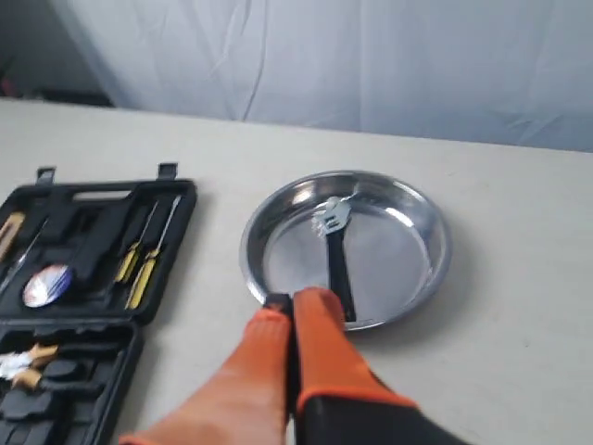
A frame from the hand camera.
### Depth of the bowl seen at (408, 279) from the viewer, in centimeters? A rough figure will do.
Depth: 50 centimeters.

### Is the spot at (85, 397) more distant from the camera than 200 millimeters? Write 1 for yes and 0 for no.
1

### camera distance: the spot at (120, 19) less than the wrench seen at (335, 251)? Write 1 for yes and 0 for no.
0

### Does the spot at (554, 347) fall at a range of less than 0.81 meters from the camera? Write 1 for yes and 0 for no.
1

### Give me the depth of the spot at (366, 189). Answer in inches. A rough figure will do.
23 inches, roughly.

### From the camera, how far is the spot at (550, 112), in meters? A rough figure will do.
Depth: 0.67 meters.

